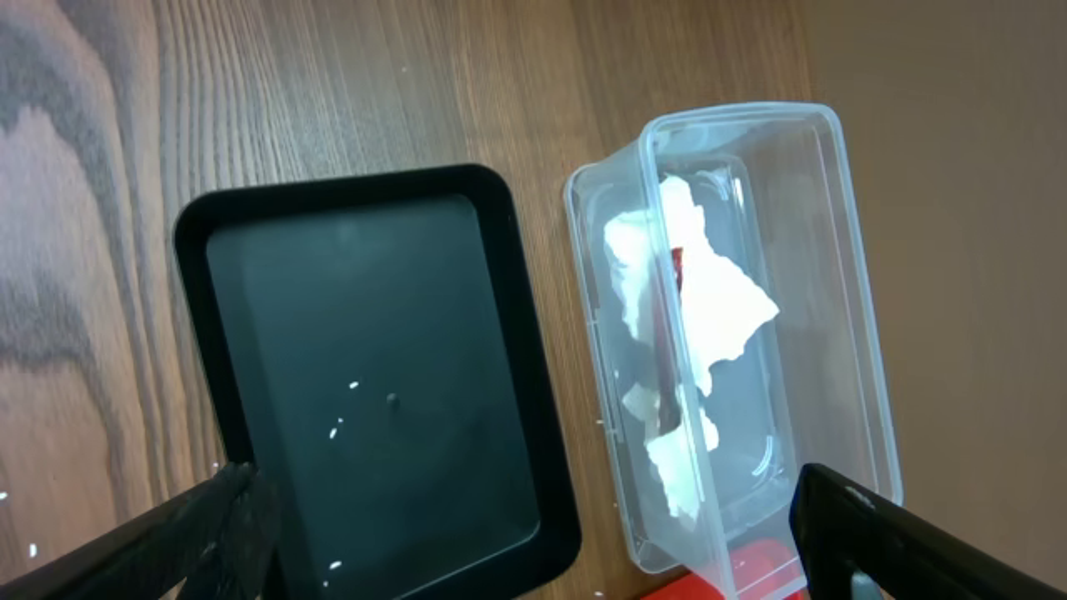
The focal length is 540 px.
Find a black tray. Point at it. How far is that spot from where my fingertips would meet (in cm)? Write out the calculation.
Where the fingertips would meet: at (528, 492), depth ≈ 9.5 cm
Black tray: at (375, 384), depth ≈ 34.2 cm
Forward = object depth − fingertip depth = 34.2 − 9.5 = 24.7 cm
Right of the fingertips ≈ -9.9 cm
Down from the fingertips ≈ 1.9 cm
Straight-line distance = √(forward² + right² + down²) = √(24.7² + (-9.9)² + 1.9²) = 26.7 cm
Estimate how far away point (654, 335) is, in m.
0.36
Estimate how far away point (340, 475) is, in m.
0.33
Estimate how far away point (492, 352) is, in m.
0.38
